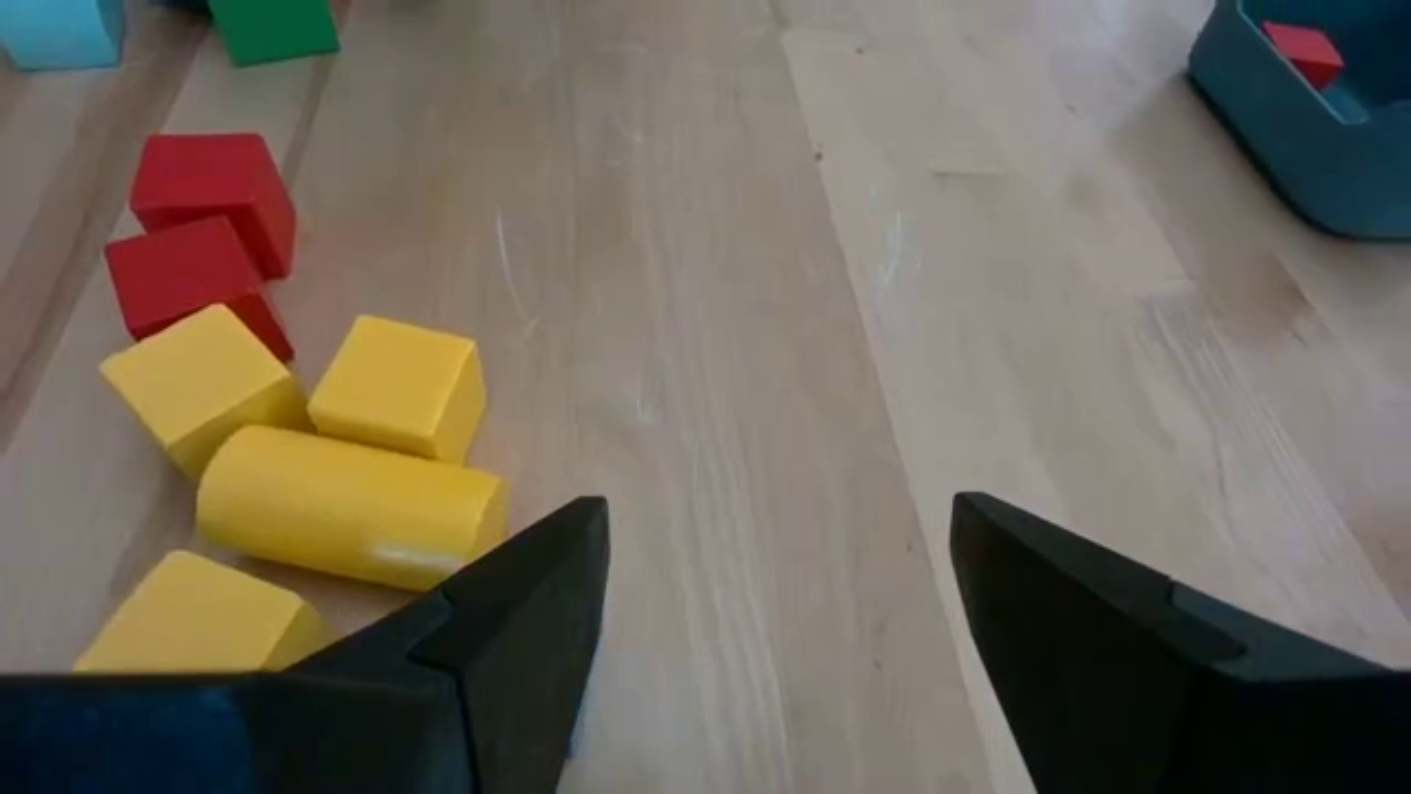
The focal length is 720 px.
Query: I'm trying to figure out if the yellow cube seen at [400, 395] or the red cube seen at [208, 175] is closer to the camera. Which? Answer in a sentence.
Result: The nearer to the camera, of the yellow cube seen at [400, 395] and the red cube seen at [208, 175], is the yellow cube.
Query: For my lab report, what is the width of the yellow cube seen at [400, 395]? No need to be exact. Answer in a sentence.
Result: To fit around the yellow cube seen at [400, 395], the fingers should spread 38 mm.
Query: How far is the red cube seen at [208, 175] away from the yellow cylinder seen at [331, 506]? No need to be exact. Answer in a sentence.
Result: The direct distance between the red cube seen at [208, 175] and the yellow cylinder seen at [331, 506] works out to 110 mm.
